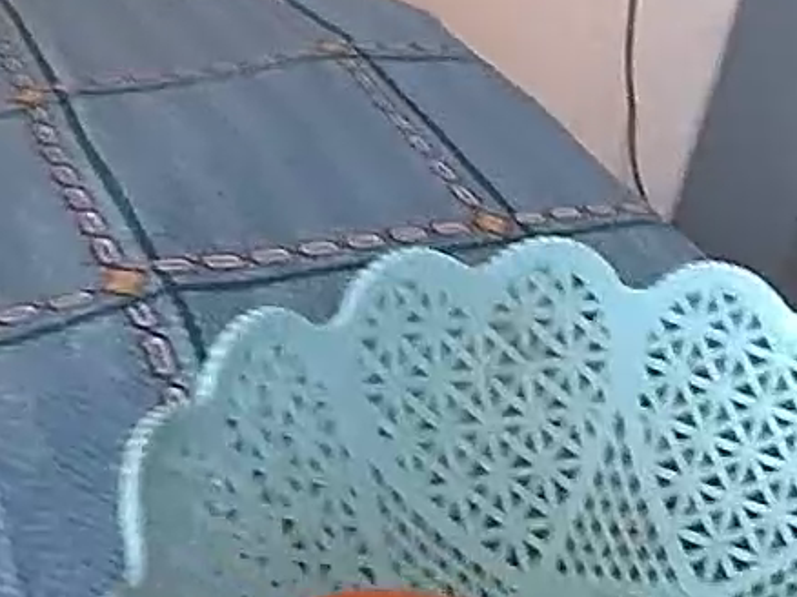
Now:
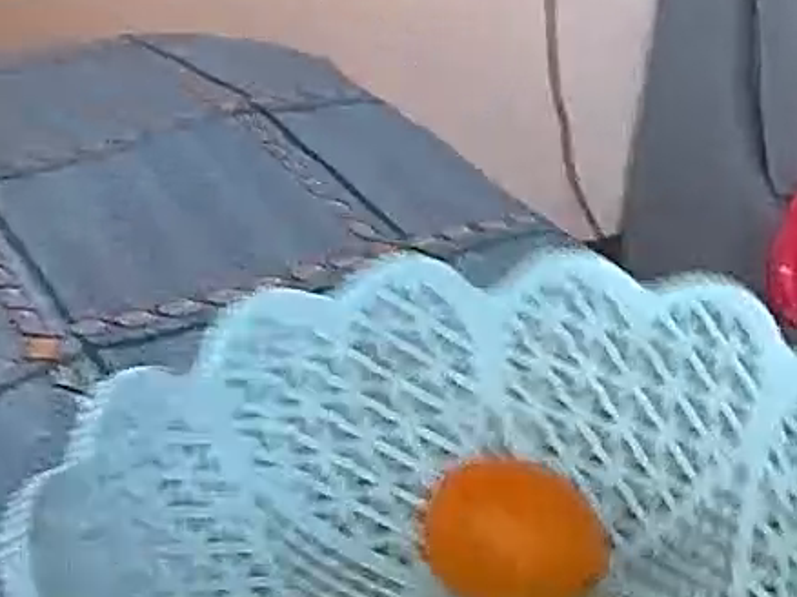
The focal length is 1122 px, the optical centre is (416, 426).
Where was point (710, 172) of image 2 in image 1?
[772, 174]
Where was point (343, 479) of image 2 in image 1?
[460, 463]
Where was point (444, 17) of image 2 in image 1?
out of view
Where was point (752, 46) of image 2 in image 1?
out of view
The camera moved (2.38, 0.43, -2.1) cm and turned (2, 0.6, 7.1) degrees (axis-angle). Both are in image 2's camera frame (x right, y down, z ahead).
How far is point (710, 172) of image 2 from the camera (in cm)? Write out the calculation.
In image 1: (772, 174)
Lens distortion: too large to triangulate
Depth ~ 156.4 cm
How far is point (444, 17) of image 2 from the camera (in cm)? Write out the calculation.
In image 1: out of view, so can't triangulate
Depth ~ 139.2 cm
